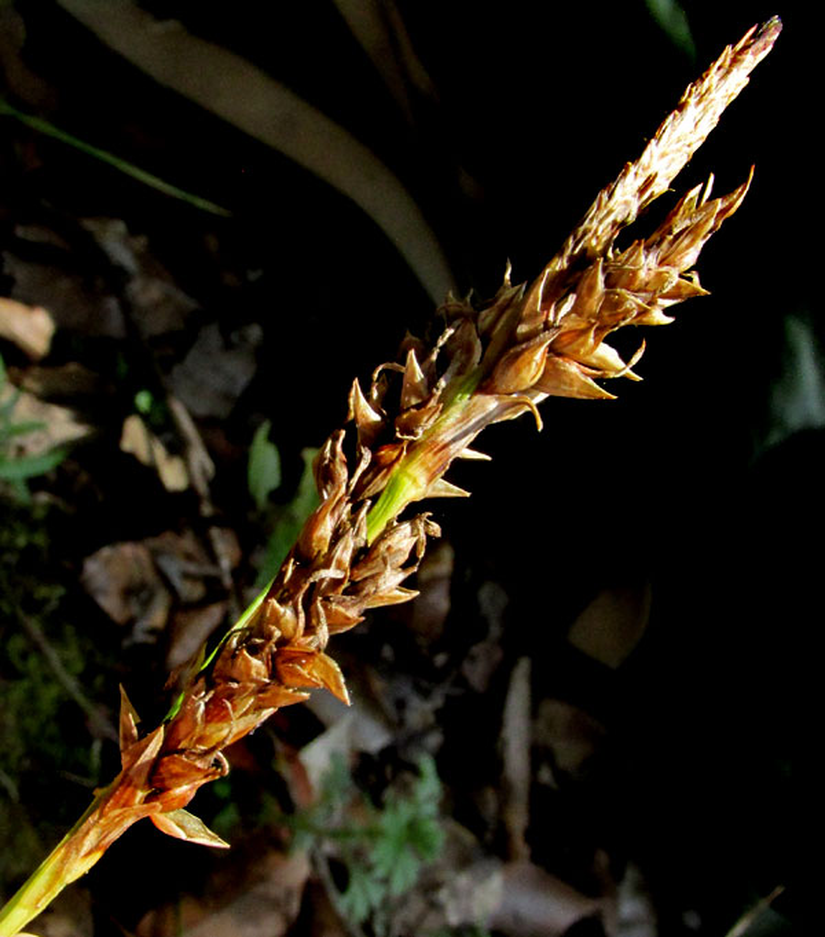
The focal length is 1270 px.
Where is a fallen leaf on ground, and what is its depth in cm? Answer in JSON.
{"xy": [238, 897], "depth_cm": 14.9}
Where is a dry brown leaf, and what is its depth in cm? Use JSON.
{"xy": [142, 278], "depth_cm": 17.7}
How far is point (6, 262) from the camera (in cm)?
17.1
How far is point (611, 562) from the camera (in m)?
0.18
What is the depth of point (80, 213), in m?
0.18
